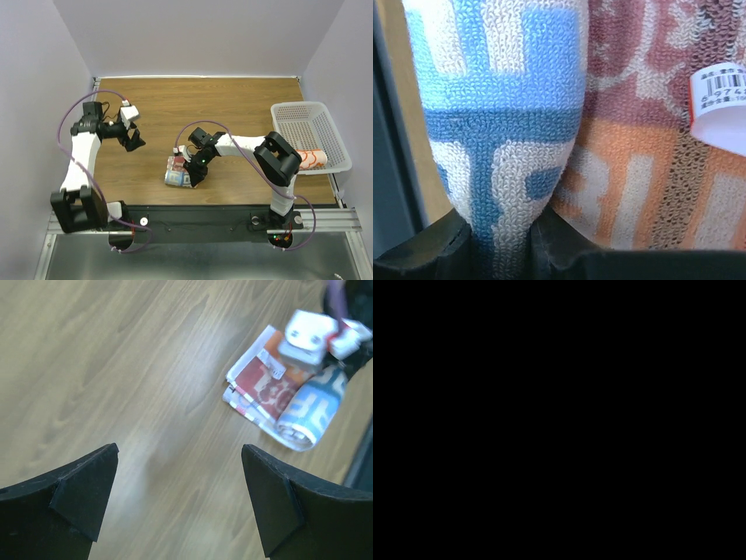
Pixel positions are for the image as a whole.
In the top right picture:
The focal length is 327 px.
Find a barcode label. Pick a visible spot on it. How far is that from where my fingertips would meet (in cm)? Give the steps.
Where the fingertips would meet: at (506, 191), depth ≈ 14.9 cm
Barcode label: at (734, 102), depth ≈ 8.1 cm
Ahead = object depth − fingertip depth = 8.1 − 14.9 = -6.8 cm
Right of the fingertips ≈ 5.9 cm
Down from the fingertips ≈ -3.1 cm
Distance = √(ahead² + right² + down²) = √((-6.8)² + 5.9² + (-3.1)²) = 9.5 cm
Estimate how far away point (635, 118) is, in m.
0.12
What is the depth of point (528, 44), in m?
0.09
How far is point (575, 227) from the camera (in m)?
0.14
